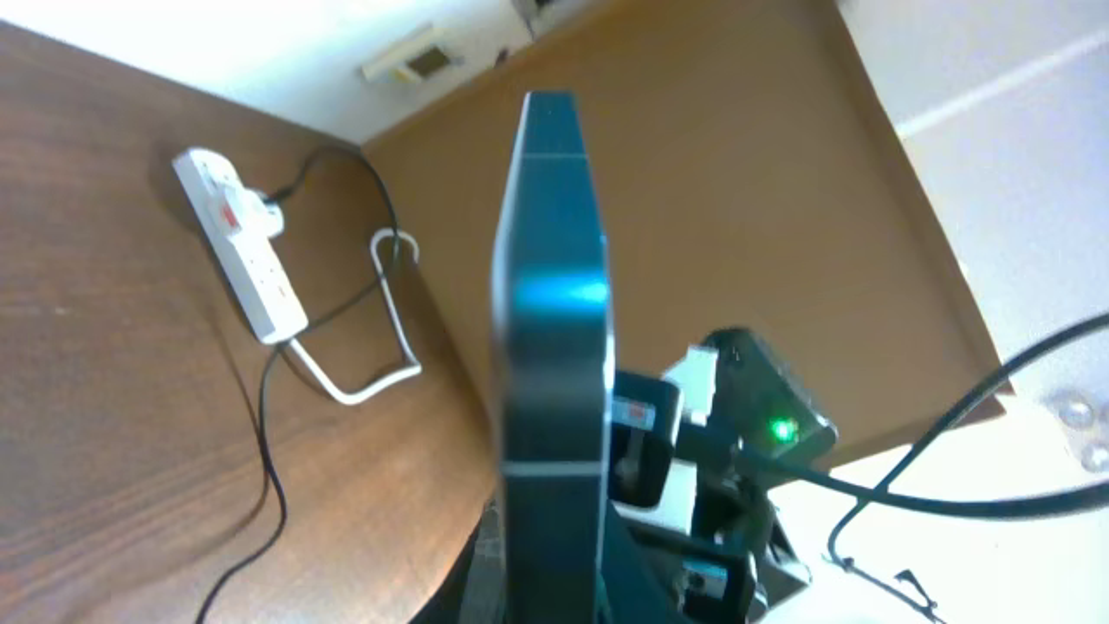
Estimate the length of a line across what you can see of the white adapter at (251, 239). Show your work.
Real size ≈ 20.4 cm
Edges: (208, 151), (296, 332)
Size in the image = √((296 − 208)² + (332 − 151)²) = 201 px
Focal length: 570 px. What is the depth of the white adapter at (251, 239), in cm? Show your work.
Depth = focal length × real size ÷ size in the image = 570 × 20.4 ÷ 201 = 57.9 cm
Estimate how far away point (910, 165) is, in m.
0.81
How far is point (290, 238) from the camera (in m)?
0.69
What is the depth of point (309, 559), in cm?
50.2
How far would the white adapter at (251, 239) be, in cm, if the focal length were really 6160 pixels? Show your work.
Depth = focal length × real size ÷ size in the image = 6160 × 20.4 ÷ 201 = 625.2 cm
